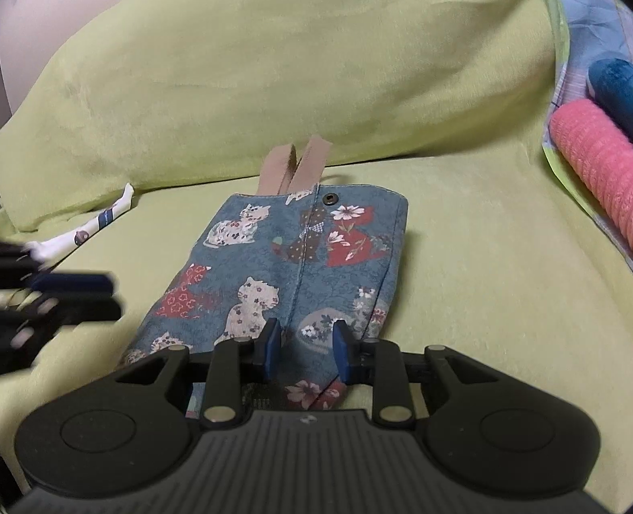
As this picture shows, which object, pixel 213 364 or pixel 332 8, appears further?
pixel 332 8

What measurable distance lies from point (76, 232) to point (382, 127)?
1.762 feet

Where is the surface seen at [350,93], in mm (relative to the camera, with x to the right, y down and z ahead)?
(42, -200, 324)

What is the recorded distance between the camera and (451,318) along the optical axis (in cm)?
19.1

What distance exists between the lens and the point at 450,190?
32.1cm

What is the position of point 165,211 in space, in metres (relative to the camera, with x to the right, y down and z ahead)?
(-0.236, -0.072, 0.422)

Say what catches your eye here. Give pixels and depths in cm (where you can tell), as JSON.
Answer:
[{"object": "green back cushion", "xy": [275, 77], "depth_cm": 33.0}, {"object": "green sofa seat", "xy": [476, 278], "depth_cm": 21.4}, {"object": "blue cloth shopping bag", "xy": [307, 246]}]

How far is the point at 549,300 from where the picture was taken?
0.180 m

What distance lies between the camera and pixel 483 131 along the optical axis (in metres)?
0.330

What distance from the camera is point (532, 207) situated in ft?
0.904

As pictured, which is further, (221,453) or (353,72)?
(353,72)

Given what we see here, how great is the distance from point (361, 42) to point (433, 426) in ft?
1.218

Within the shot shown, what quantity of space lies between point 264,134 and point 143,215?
9.52 inches

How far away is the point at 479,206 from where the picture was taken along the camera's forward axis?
290mm

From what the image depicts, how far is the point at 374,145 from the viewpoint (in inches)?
14.45

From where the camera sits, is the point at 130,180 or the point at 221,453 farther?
the point at 130,180

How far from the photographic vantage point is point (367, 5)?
253 millimetres

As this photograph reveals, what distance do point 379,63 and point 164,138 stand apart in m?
0.351
